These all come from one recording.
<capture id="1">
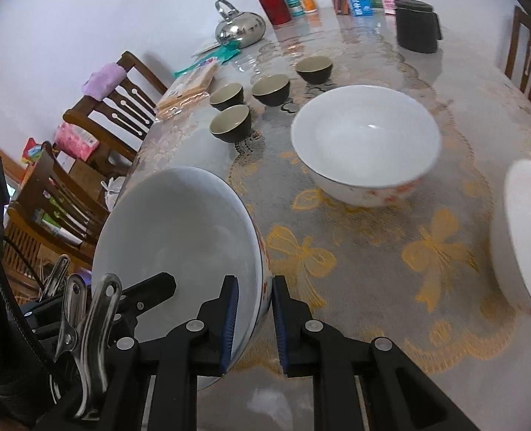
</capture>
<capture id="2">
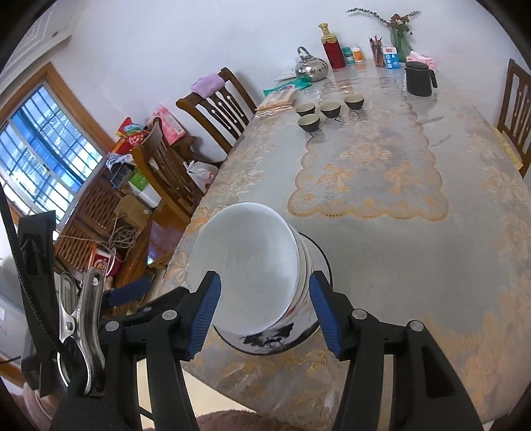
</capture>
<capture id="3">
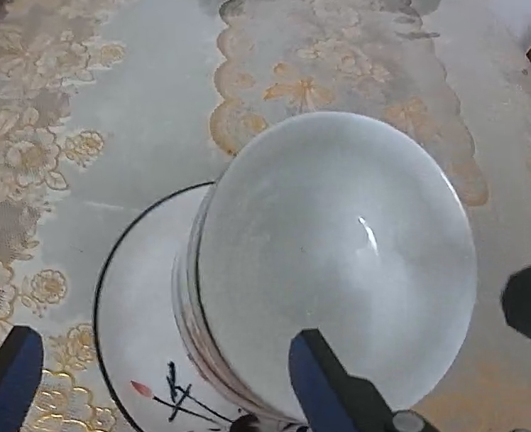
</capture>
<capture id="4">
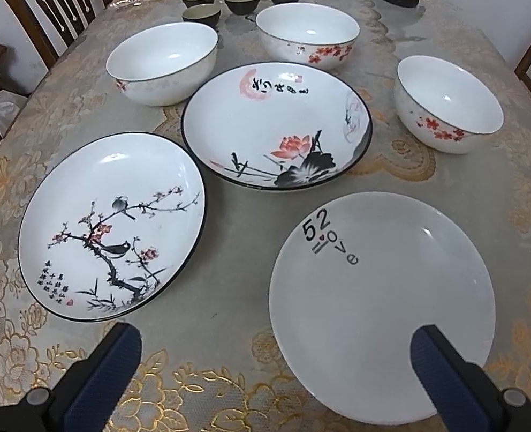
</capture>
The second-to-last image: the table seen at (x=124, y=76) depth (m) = 0.371
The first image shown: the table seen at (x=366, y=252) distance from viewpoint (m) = 0.177
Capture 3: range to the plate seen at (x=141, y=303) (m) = 0.237
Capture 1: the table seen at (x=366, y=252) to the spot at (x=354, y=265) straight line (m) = 0.015
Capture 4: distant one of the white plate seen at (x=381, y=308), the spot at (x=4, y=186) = spot at (x=4, y=186)
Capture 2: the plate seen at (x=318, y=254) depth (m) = 0.255
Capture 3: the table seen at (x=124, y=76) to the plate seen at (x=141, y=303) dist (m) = 0.231
